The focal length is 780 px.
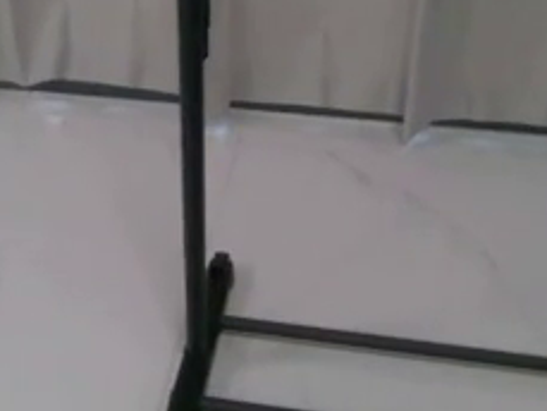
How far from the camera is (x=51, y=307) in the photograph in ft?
3.62

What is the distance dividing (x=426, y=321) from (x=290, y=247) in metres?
0.24

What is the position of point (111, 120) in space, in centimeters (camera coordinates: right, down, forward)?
(-31.3, -16.3, 147.5)

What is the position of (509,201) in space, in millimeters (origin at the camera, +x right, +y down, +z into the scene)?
(397, -7, 1361)

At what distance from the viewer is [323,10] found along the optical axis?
1.36m

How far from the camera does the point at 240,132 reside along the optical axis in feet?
4.86

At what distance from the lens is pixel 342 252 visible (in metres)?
1.24

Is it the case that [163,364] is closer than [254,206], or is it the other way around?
[163,364]

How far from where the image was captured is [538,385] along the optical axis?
1.05 m

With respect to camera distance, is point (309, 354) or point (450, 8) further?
point (450, 8)

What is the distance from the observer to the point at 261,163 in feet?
4.63

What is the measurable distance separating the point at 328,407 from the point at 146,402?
0.23m

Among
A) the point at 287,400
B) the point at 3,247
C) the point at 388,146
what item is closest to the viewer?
the point at 287,400

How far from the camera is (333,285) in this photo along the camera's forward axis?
1.18m

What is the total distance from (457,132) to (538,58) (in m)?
0.20

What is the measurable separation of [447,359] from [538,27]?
2.027 feet

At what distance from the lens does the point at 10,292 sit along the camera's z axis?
1118 millimetres

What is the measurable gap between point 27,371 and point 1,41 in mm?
684

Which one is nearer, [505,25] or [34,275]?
[34,275]

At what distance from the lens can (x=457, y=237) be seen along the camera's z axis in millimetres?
1280

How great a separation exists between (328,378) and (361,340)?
78 millimetres

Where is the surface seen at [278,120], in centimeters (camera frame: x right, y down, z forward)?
(0.7, -16.4, 151.1)

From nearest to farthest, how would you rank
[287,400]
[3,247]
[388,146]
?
1. [287,400]
2. [3,247]
3. [388,146]
